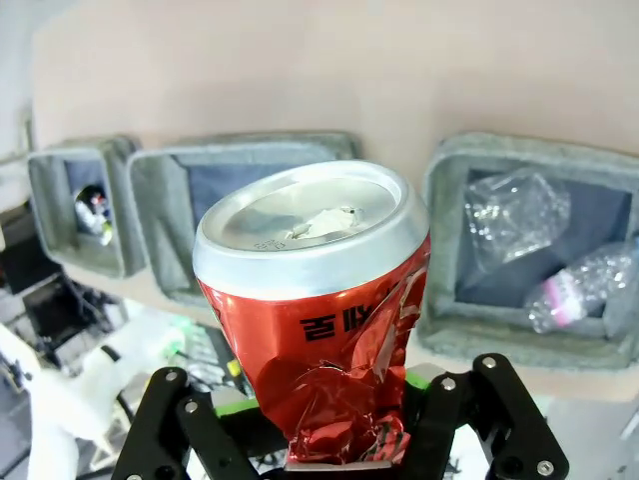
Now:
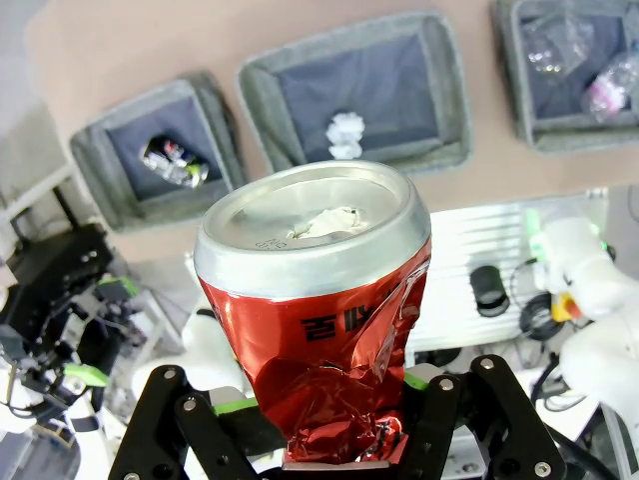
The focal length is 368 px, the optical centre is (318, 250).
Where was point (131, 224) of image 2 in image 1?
[64, 251]
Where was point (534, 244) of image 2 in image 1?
hidden
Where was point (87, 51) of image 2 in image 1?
[65, 80]
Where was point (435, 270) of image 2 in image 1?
hidden
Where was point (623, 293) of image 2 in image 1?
out of view
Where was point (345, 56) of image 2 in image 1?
[250, 169]
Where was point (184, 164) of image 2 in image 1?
[103, 221]
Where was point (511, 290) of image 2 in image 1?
hidden
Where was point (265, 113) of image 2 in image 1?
[167, 203]
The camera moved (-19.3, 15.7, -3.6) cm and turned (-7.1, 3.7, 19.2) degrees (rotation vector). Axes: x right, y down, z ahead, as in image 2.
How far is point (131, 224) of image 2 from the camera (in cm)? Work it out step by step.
Match in image 1: (64, 251)
Lens distortion: too large to triangulate
Depth ~ 65.2 cm
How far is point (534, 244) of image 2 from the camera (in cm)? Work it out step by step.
Match in image 1: hidden, so can't triangulate
Depth ~ 72.8 cm
